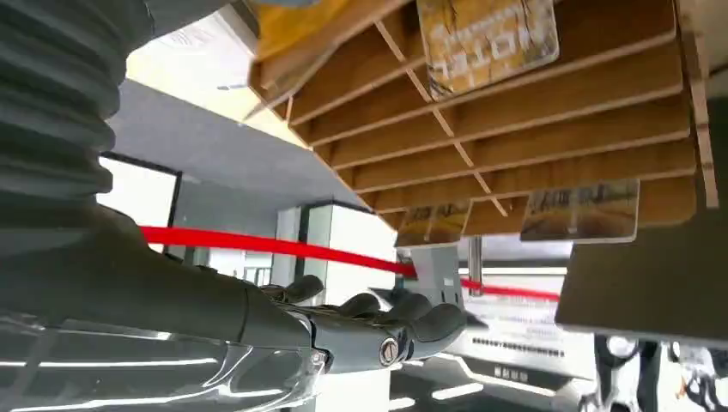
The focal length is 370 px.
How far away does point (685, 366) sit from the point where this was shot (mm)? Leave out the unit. 3349
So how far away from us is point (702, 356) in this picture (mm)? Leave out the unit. 3237
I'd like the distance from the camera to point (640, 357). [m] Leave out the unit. 1.612
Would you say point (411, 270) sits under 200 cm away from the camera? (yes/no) yes
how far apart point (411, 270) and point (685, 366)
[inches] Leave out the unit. 135.4
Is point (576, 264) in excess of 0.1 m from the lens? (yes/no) yes
